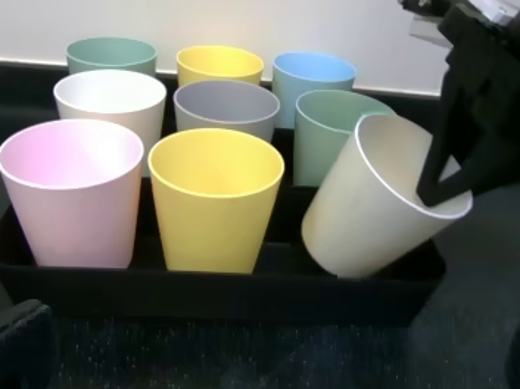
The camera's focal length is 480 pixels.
Knock the yellow cup located at x=215, y=167 into the pink cup located at x=68, y=159: which way does the pink cup located at x=68, y=159 go on camera, right or left?
Answer:
left
If this camera image were flipped horizontally twice, which side of the yellow cup located at x=215, y=167 would the pink cup located at x=68, y=159 be on: left or right?
Answer:
left
